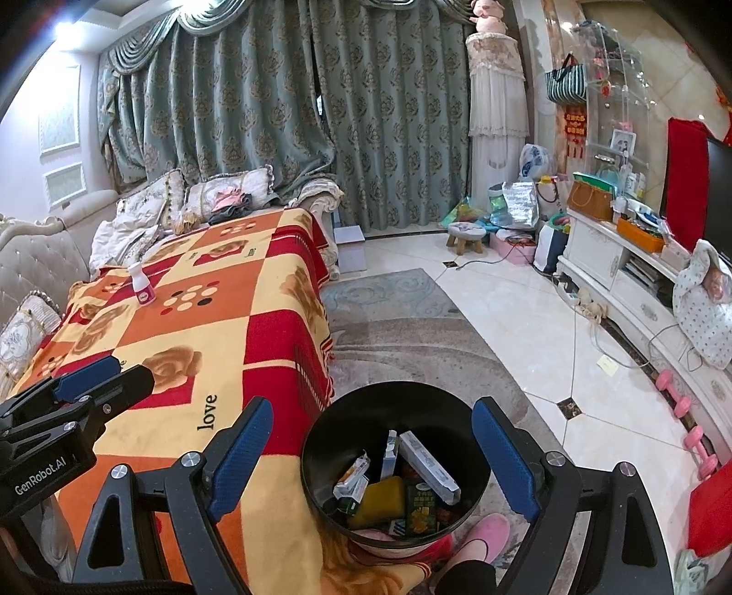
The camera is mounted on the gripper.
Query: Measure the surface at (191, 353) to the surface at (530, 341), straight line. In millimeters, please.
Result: Roughly 1176 mm
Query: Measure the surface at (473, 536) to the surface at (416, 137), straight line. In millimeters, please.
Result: Roughly 2320 mm
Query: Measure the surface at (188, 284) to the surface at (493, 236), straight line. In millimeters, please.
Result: Roughly 1800 mm
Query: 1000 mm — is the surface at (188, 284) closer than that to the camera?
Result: Yes
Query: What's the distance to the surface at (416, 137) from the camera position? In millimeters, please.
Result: Roughly 1790 mm
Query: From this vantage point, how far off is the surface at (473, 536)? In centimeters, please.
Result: Roughly 46.5 cm
